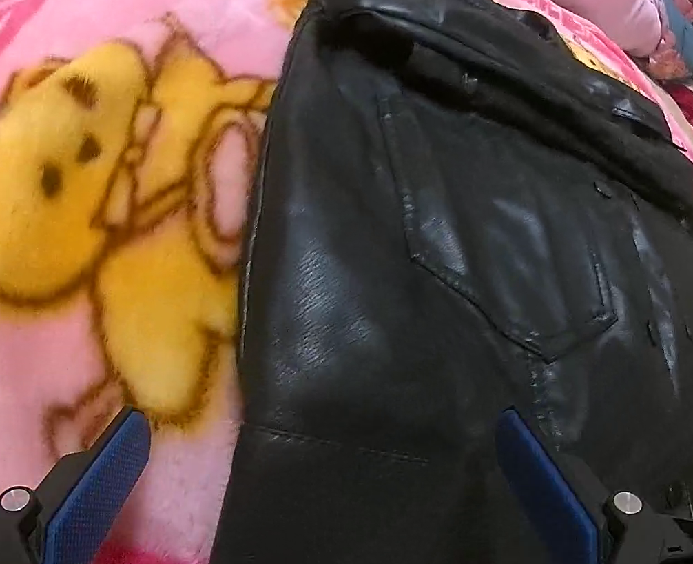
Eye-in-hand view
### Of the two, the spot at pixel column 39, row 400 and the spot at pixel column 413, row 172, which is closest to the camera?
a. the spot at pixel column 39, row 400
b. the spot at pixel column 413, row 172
a.

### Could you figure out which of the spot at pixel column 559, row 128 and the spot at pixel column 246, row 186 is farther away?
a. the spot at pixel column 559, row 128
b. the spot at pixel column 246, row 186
a.

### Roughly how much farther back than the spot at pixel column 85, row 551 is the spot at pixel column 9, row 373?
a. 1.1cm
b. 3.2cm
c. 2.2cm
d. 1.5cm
b.

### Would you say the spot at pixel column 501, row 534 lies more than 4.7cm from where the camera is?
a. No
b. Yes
b.

